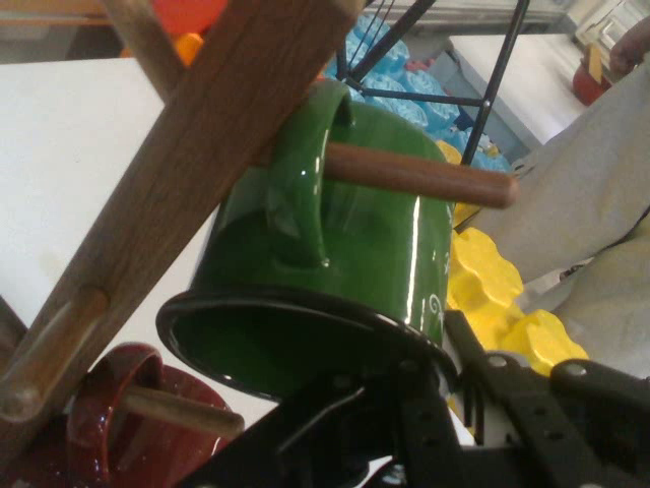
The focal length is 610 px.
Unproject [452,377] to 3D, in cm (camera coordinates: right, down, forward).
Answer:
(3.0, 3.2, 14.7)

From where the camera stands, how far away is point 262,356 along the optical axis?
0.195 meters

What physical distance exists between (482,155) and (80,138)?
87.4cm

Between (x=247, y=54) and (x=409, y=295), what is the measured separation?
65mm

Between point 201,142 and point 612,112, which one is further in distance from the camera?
point 612,112

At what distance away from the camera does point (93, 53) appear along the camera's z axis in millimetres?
865

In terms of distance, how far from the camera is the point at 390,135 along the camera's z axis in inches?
6.67

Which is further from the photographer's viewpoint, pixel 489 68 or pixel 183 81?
pixel 489 68

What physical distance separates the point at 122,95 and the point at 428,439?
0.493 metres

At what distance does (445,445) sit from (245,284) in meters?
0.060

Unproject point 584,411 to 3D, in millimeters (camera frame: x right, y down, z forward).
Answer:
(55, 36, 131)

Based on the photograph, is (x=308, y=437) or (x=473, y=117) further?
(x=473, y=117)

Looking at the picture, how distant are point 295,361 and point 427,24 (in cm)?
176.8

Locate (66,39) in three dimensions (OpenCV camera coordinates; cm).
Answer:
(-33.7, -26.5, 80.7)

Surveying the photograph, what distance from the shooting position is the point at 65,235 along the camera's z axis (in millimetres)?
416

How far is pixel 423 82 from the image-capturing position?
126.2 centimetres

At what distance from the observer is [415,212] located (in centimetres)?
15.9

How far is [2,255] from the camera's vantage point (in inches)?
15.05

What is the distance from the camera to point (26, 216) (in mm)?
408

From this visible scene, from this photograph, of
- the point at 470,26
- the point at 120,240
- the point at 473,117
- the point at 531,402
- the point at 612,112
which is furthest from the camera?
the point at 470,26

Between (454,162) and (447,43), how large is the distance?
1.418 ft

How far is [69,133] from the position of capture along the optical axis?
469 millimetres

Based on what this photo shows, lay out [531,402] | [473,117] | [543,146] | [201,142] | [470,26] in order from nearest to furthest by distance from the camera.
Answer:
1. [531,402]
2. [201,142]
3. [543,146]
4. [473,117]
5. [470,26]
